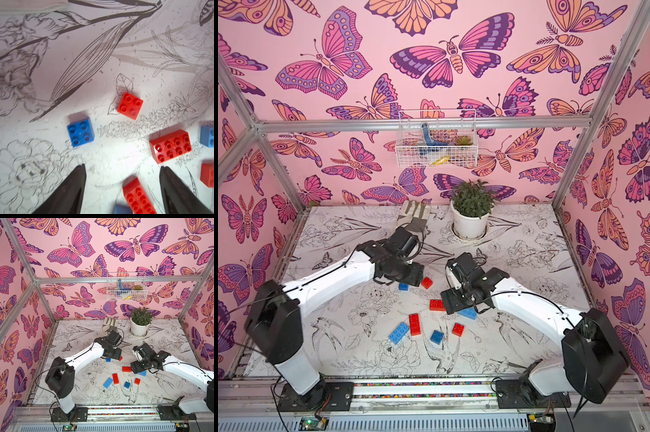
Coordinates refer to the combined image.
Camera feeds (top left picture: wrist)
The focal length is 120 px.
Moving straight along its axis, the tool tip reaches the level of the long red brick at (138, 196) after 4.8 centimeters.
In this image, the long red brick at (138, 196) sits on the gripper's right.
